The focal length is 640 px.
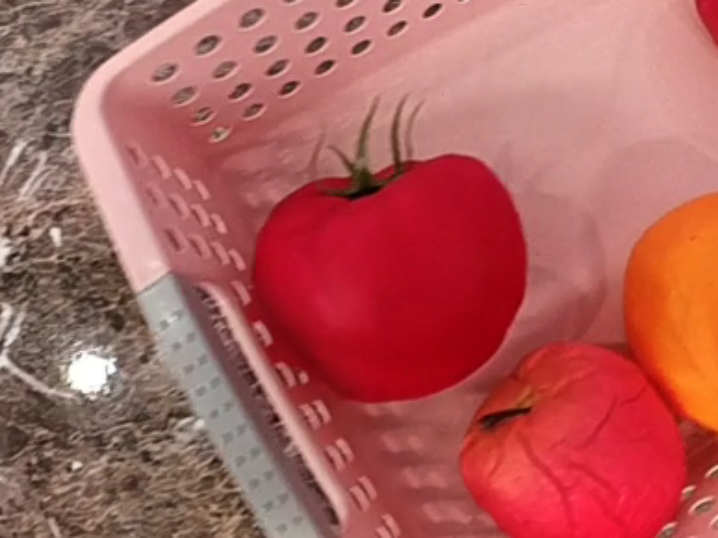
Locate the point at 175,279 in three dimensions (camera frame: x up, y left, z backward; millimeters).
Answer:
(-2, 46, -154)

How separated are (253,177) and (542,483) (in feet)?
0.499

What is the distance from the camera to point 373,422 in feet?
0.721

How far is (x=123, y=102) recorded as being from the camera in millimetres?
172

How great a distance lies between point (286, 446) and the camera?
0.152 meters

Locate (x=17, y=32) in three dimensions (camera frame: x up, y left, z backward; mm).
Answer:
(120, 170, -273)

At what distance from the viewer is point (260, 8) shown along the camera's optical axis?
16.9 cm

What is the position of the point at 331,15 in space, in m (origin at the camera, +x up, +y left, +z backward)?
(0.078, 0.010, -0.186)

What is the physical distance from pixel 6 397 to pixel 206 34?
180 mm

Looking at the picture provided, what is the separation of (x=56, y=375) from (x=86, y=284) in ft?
0.131

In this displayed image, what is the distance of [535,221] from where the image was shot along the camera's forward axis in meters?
0.225

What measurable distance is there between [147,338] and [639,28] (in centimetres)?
23.2

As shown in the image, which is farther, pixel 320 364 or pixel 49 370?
pixel 49 370

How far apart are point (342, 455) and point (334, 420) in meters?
0.013

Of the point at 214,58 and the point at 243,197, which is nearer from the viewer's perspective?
the point at 214,58

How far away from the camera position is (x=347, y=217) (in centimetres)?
16.7

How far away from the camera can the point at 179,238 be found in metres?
0.174

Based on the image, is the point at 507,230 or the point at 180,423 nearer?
the point at 507,230

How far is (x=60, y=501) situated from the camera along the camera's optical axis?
9.26 inches

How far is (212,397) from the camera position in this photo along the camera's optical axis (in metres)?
0.148

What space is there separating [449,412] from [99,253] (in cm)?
15.4
